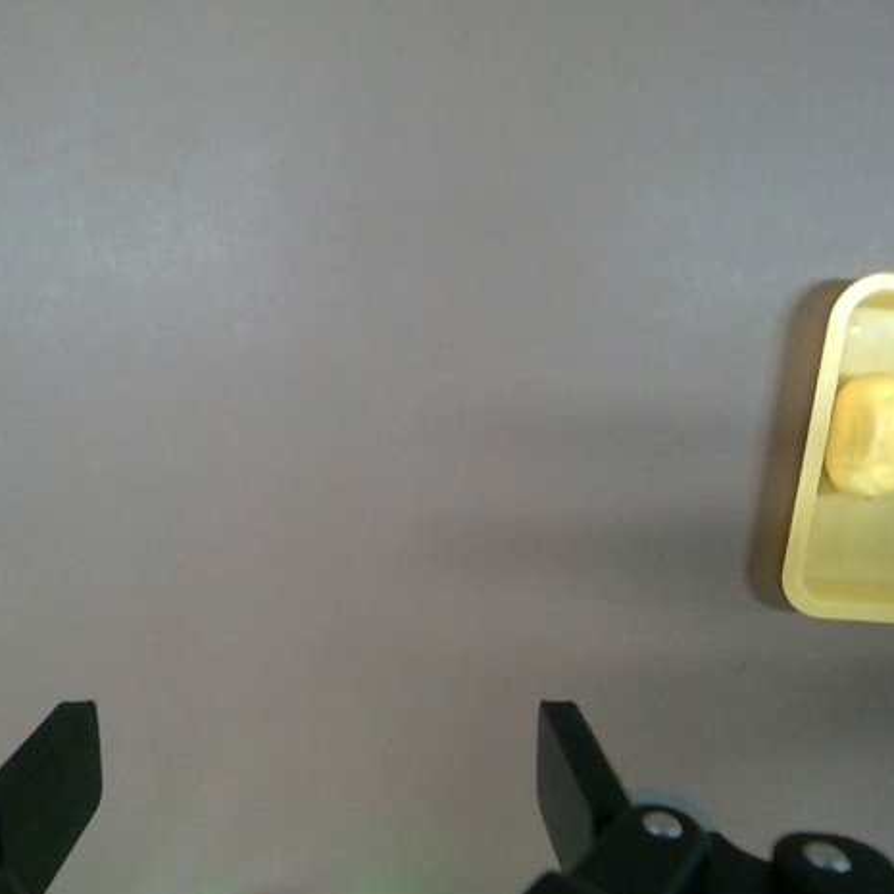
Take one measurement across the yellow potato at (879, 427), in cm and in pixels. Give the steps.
Physical size ≈ 9.1 cm
Endpoints: (865, 497), (890, 375)
Size in pixels = √((890 − 865)² + (497 − 375)²) = 125 px
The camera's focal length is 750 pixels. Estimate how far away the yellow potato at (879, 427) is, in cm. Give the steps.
Depth = focal length × physical size / size in pixels = 750 × 9.1 / 125 = 54.6 cm
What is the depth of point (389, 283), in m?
0.566
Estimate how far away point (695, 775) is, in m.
0.631
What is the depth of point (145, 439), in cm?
59.5
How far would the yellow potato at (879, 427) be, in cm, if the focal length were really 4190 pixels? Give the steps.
Depth = focal length × physical size / size in pixels = 4190 × 9.1 / 125 = 305.0 cm
